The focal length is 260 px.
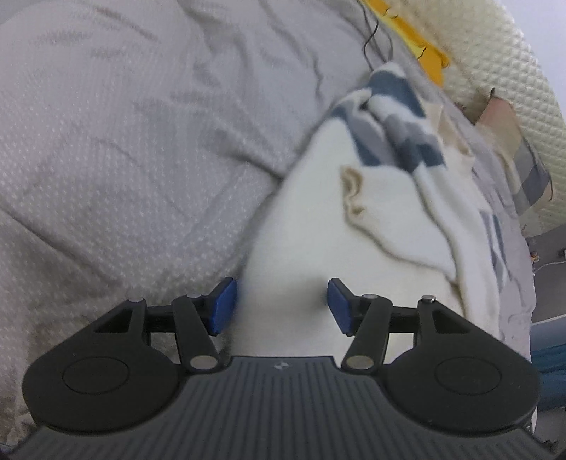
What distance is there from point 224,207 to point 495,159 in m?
0.919

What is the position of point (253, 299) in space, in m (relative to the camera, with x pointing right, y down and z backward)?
(-0.018, 0.050, -0.167)

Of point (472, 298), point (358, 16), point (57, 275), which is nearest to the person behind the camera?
point (57, 275)

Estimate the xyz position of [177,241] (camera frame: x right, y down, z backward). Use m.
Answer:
(-0.064, 0.011, -0.155)

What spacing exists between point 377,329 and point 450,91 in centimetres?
116.5

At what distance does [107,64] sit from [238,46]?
0.137 meters

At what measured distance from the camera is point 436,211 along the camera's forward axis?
30.0 centimetres

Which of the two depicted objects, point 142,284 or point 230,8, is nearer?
point 142,284

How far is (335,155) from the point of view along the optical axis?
243mm

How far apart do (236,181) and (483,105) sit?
1.168 metres

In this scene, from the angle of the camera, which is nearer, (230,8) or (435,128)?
(230,8)

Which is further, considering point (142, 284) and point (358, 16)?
point (358, 16)

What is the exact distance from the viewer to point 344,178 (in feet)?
0.795

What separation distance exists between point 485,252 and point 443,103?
44.6cm

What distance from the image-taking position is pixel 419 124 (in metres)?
0.340

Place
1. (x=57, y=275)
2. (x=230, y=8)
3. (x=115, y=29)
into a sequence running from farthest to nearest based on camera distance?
(x=230, y=8)
(x=115, y=29)
(x=57, y=275)

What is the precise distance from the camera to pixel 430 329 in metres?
0.069

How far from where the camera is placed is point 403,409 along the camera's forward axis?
0.136 feet

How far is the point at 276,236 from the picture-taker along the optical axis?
18.8cm

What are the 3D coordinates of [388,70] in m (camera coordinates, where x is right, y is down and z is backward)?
(0.189, -0.268, -0.380)

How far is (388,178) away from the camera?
0.273m

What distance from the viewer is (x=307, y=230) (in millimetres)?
203
